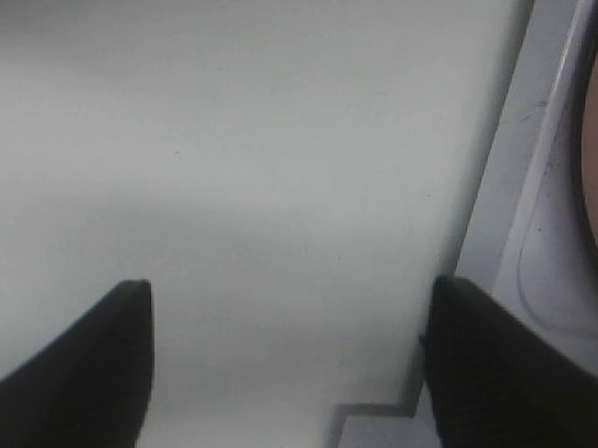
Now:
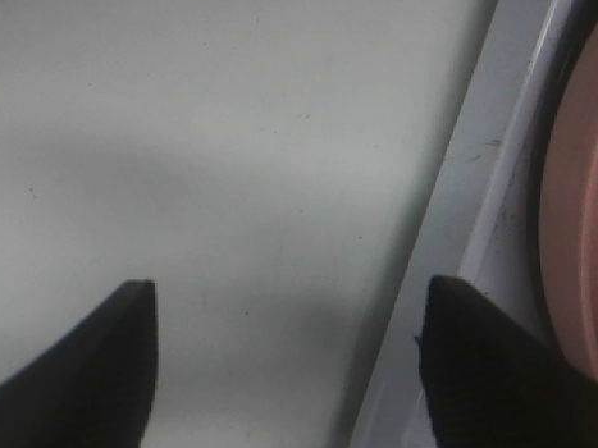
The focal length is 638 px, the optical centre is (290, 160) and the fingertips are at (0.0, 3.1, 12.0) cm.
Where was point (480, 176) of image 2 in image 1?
[531, 132]
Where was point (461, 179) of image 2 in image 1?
[515, 136]
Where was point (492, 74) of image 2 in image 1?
[537, 49]
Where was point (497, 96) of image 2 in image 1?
[541, 67]
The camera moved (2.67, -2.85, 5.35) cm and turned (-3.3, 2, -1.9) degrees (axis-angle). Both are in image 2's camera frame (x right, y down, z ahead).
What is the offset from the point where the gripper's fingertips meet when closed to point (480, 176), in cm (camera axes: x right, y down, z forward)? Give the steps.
Match in image 1: (531, 132)
Lens distortion: small
Corrected for the turn = (531, 132) rotated by (3.3, -2, 1.9) degrees = (508, 103)
Parallax in y = 103 - 176 = -73 px
Pixels from centre = 103 - 160 = -57 px
Depth = (focal length * move down - pixels from centre * move ahead) / parallax = (638 * (-2.85) - (-57) * 5.35) / (-73) = (-1818.3 - (-304.95)) / (-73) = -1513.35 / (-73) = 20.7 cm
Right of the camera = (x - centre x) * depth / focal length = (480 - 290) * 20.7 / 638 = 6.2 cm
Down from the camera = (y - centre y) * depth / focal length = (176 - 160) * 20.7 / 638 = 0.5 cm
From the fingertips = (right, down, depth) - fingertips = (6.2, 0.5, 20.7) - (0.0, 3.1, 12.0) = (6.2, -2.6, 8.7) cm
Between the fingers? no
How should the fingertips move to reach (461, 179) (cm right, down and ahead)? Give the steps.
Match in image 1: (515, 136)
Lens distortion: small
Corrected for the turn = (515, 136) rotated by (3.3, -2, 1.9) degrees = (492, 107)
Parallax in y = 107 - 179 = -72 px
Pixels from centre = 107 - 160 = -53 px
Depth = (focal length * move down - pixels from centre * move ahead) / parallax = (638 * (-2.85) - (-53) * 5.35) / (-72) = (-1818.3 - (-283.55)) / (-72) = -1534.75 / (-72) = 21.3 cm
Right of the camera = (x - centre x) * depth / focal length = (461 - 290) * 21.3 / 638 = 5.7 cm
Down from the camera = (y - centre y) * depth / focal length = (179 - 160) * 21.3 / 638 = 0.6 cm
From the fingertips = (right, down, depth) - fingertips = (5.7, 0.6, 21.3) - (0.0, 3.1, 12.0) = (5.7, -2.5, 9.3) cm
Between the fingers? no
